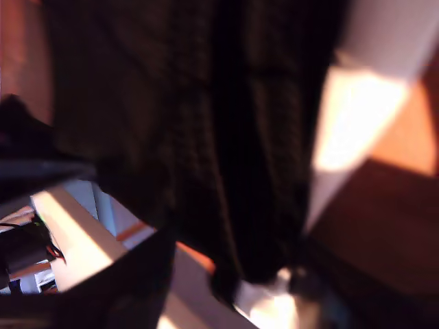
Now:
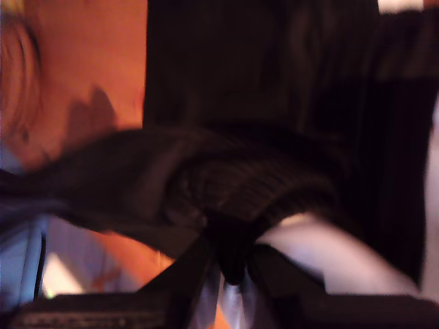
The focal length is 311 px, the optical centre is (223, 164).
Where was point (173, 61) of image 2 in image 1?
out of view
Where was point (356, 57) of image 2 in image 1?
out of view
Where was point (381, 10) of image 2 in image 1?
out of view
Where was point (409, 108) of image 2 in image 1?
out of view
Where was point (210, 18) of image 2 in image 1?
out of view
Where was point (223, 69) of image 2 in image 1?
out of view
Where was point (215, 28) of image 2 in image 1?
out of view
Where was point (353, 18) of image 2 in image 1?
out of view
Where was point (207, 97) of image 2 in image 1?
out of view
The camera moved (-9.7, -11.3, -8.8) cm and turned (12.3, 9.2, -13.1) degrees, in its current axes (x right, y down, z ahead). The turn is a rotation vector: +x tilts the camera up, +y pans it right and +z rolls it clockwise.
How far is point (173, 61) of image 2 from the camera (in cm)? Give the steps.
Match in image 1: out of view, so can't triangulate
Depth: about 33.4 cm
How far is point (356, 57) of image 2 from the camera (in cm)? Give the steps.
Match in image 1: out of view, so can't triangulate
Depth: about 21.1 cm
